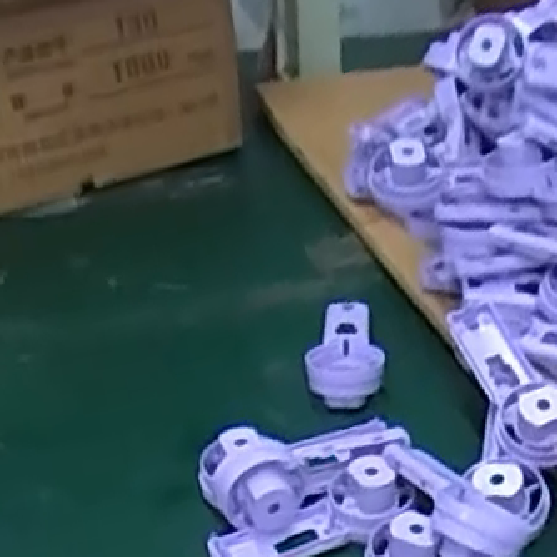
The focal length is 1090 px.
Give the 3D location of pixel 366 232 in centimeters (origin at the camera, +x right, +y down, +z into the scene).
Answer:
(5.8, -3.0, 72.3)

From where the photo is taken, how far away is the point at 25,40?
0.787 metres

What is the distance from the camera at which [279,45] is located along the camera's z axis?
110.6cm

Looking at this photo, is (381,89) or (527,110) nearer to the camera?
(527,110)

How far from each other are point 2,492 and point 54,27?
0.378 meters

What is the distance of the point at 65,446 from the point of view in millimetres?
553

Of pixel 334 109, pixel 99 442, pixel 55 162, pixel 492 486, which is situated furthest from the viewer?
pixel 334 109

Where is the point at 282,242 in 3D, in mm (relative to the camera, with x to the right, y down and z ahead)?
(3, -24, 747)

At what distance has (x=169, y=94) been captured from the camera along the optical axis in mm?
850

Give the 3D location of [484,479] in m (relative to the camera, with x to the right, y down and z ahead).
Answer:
(0.090, 0.087, 0.465)

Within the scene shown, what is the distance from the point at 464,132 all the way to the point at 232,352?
0.618 ft

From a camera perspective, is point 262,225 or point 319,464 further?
point 262,225

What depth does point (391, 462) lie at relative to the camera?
0.481 meters

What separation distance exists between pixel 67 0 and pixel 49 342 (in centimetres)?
26.0

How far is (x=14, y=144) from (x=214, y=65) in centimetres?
16.0

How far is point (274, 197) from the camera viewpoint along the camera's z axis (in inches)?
32.70

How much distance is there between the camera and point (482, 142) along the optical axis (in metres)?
0.646

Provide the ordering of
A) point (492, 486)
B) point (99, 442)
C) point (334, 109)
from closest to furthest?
1. point (492, 486)
2. point (99, 442)
3. point (334, 109)

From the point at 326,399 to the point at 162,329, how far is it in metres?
0.141

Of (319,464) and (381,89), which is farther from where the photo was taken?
(381,89)

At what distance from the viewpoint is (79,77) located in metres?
0.800

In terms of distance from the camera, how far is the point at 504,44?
59.3cm

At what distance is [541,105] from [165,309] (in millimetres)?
259
